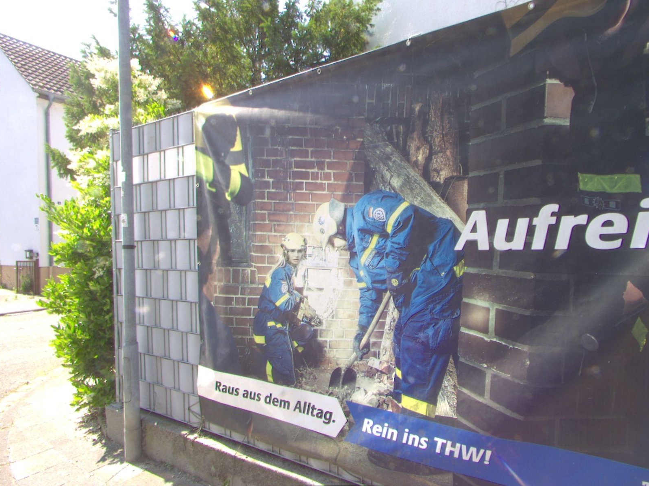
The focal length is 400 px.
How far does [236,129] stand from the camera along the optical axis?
7.81 ft

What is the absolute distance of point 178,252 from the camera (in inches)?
108

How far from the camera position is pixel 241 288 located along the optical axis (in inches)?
92.1

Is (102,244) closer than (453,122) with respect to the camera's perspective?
No

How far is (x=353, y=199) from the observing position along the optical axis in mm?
1941

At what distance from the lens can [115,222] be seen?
315cm

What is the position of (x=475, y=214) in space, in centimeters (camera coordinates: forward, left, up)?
(164, -63, 11)

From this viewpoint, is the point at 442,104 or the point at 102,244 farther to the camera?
the point at 102,244

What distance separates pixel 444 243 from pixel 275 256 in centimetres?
96

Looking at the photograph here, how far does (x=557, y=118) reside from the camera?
53.6 inches

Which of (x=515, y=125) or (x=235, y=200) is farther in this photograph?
(x=235, y=200)

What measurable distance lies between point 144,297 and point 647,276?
2.91m

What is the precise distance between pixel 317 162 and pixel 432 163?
682mm

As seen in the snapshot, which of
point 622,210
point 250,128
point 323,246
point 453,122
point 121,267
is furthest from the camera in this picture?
point 121,267

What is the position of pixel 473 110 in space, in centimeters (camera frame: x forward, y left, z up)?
(149, -56, 48)

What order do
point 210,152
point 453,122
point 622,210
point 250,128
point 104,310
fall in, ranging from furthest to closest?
1. point 104,310
2. point 210,152
3. point 250,128
4. point 453,122
5. point 622,210

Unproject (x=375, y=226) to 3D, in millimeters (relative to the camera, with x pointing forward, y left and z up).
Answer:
(1921, -247, 79)

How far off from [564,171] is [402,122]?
0.69 meters

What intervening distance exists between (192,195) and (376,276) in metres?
1.42

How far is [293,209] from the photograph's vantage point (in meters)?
2.17

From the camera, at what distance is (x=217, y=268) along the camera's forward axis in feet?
8.14

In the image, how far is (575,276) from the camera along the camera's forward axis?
1365mm

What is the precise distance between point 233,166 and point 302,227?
2.03 feet
